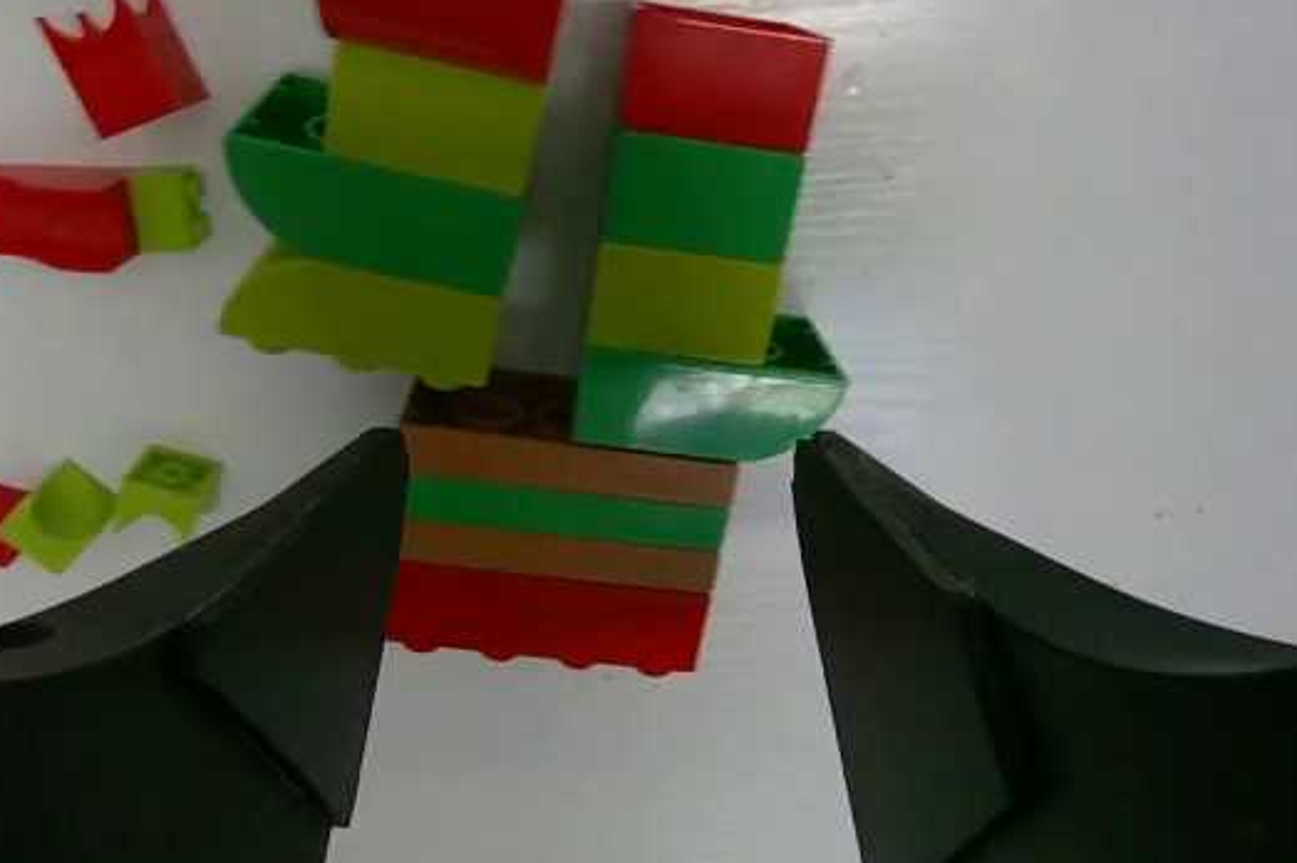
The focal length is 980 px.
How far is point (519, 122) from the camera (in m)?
0.148
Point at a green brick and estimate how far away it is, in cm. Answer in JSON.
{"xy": [683, 194], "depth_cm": 16.2}
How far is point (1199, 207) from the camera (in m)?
0.198
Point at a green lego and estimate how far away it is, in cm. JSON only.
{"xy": [65, 512], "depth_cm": 20.4}
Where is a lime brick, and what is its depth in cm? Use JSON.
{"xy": [412, 115], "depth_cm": 14.8}
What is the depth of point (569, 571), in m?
0.187
